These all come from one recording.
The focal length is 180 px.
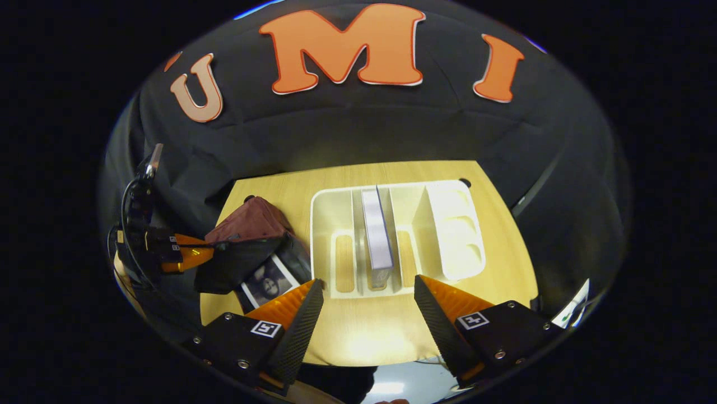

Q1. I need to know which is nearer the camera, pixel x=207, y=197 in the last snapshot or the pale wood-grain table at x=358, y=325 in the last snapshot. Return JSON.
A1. {"value": "pale wood-grain table at x=358, y=325 in the last snapshot"}

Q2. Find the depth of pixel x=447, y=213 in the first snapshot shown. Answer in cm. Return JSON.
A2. {"value_cm": 32.6}

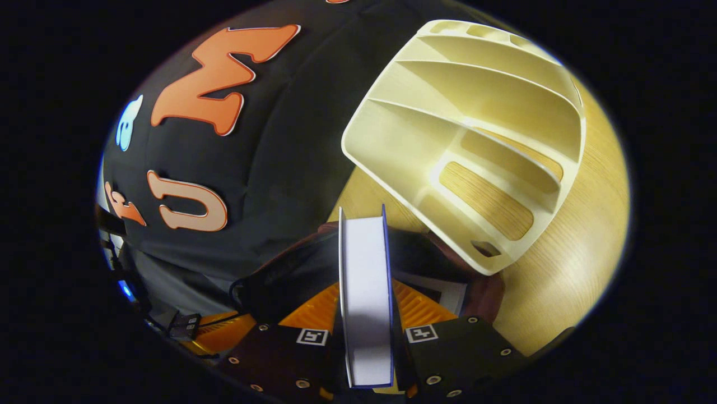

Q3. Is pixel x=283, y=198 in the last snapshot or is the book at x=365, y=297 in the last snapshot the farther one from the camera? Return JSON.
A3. {"value": "pixel x=283, y=198 in the last snapshot"}

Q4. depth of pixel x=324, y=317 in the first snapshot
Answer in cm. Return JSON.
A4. {"value_cm": 35.8}

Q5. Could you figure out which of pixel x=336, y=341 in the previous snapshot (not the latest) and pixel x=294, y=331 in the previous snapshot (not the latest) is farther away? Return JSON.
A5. {"value": "pixel x=336, y=341 in the previous snapshot (not the latest)"}

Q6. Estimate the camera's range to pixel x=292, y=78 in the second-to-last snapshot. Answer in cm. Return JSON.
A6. {"value_cm": 28.2}

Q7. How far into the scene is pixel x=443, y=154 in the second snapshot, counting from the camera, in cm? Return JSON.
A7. {"value_cm": 26.8}

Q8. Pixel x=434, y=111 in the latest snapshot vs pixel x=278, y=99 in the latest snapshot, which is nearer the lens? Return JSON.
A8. {"value": "pixel x=434, y=111 in the latest snapshot"}

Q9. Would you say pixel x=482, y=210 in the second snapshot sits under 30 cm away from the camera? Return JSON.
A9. {"value": true}

